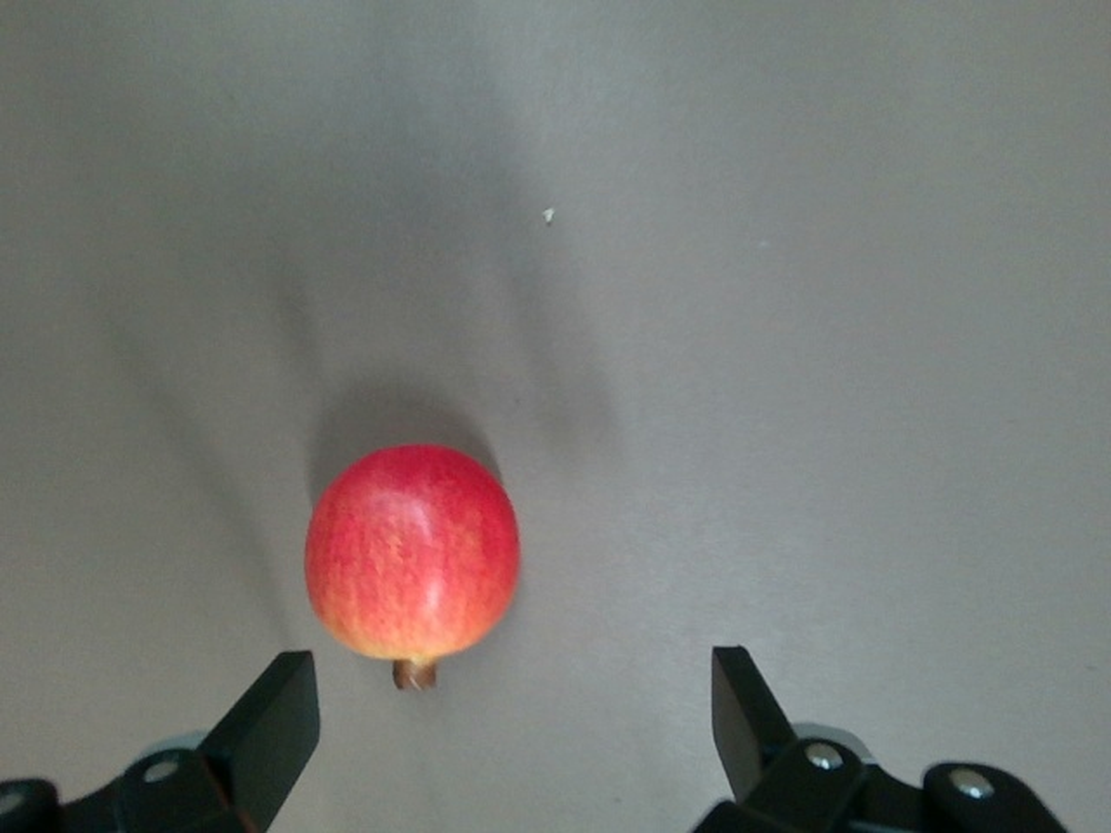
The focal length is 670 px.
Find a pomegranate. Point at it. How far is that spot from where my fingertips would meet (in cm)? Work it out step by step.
Where the fingertips would meet: at (515, 663), depth ≈ 16.4 cm
Pomegranate: at (410, 547), depth ≈ 21.3 cm
Ahead = object depth − fingertip depth = 21.3 − 16.4 = 4.9 cm
Right of the fingertips ≈ -3.7 cm
Down from the fingertips ≈ -1.9 cm
Straight-line distance = √(ahead² + right² + down²) = √(4.9² + (-3.7)² + (-1.9)²) = 6.4 cm
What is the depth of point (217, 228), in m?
0.275
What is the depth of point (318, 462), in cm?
28.0
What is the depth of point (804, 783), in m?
0.098
